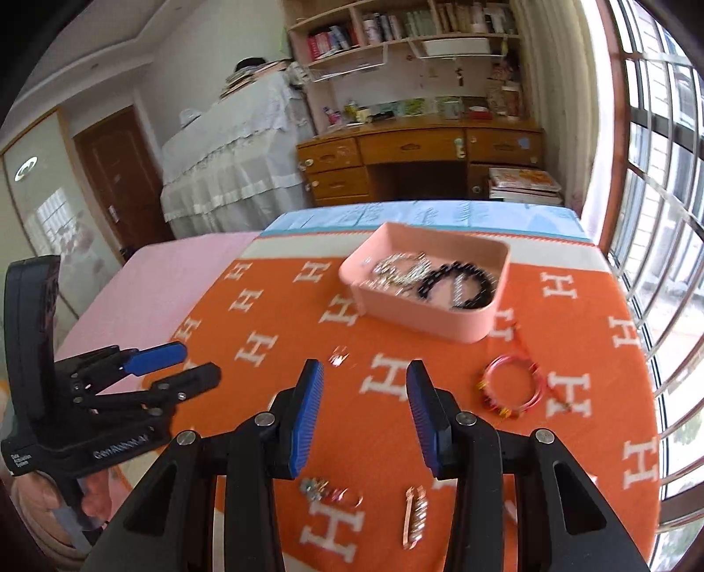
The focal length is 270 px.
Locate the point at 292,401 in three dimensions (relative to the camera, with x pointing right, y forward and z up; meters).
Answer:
(-0.025, 0.088, -0.035)

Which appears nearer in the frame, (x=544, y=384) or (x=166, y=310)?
(x=544, y=384)

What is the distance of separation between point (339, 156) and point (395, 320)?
118.4 centimetres

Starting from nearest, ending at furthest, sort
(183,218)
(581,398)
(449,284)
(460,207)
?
(581,398) < (449,284) < (460,207) < (183,218)

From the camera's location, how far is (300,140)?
4.402ft

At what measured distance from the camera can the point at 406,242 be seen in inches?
14.75

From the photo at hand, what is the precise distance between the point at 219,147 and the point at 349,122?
857 millimetres

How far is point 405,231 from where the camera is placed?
0.36 m

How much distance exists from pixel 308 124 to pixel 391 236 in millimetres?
1417

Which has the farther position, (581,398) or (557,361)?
(557,361)

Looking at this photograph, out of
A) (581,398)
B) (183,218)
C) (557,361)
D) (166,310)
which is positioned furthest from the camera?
(183,218)

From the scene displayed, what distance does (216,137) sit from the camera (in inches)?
53.34

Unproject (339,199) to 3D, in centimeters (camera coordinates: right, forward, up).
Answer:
(-12.8, 138.6, 55.4)

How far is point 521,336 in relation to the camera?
9.52 inches

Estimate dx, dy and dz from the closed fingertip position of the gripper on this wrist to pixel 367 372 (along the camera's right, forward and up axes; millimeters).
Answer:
(3, 130, -34)

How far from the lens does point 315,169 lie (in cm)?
129.5

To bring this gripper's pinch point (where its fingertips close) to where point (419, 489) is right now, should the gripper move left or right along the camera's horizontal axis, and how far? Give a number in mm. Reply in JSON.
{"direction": "right", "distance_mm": 41}

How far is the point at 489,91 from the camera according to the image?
1.01 meters

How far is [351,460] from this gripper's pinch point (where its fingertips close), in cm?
11.8

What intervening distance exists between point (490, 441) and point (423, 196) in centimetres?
160.6

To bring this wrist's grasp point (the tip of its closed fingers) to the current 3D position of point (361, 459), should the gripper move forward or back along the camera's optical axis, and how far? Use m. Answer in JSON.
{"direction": "forward", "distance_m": 0.068}

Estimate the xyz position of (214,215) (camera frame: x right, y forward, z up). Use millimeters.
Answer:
(-1042, 1613, 602)

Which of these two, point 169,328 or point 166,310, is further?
point 166,310

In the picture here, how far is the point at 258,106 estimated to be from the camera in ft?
3.85

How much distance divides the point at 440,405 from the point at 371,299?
21.0 cm

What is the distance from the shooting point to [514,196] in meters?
0.77

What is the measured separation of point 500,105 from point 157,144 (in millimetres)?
3437
